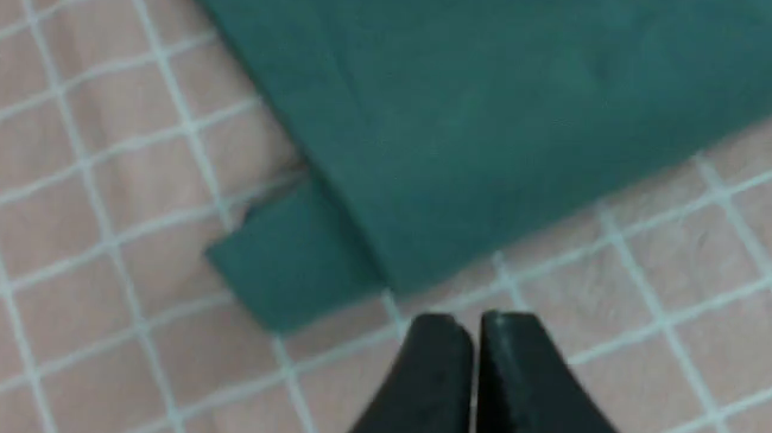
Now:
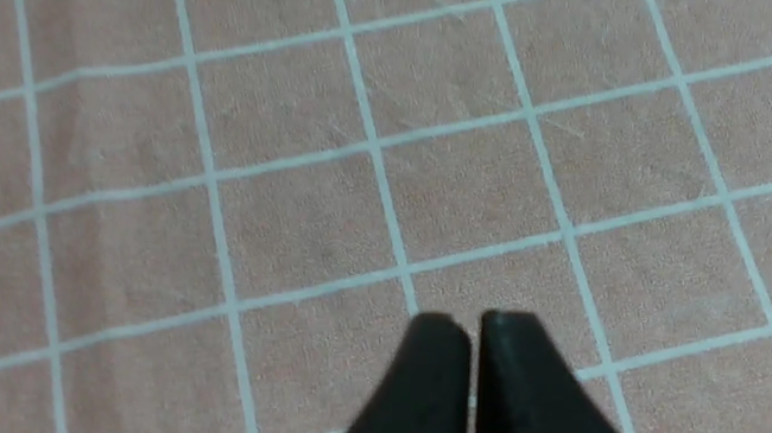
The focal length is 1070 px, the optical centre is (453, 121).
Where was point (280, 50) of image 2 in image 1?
out of view
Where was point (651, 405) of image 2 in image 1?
out of view
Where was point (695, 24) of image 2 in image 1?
[721, 363]
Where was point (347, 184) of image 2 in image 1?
out of view
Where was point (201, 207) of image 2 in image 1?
out of view
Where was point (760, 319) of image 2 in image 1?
out of view
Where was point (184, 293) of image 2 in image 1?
out of view
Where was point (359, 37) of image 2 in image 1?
hidden
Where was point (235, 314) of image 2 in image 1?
out of view
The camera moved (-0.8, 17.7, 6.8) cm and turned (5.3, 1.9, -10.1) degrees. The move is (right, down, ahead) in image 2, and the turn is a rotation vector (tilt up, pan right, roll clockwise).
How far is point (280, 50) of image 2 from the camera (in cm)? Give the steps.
In image 1: out of view, so can't triangulate
Depth by eye ~ 32.9 cm
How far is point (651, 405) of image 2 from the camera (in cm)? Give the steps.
In image 1: out of view, so can't triangulate
Depth by eye ~ 28.9 cm
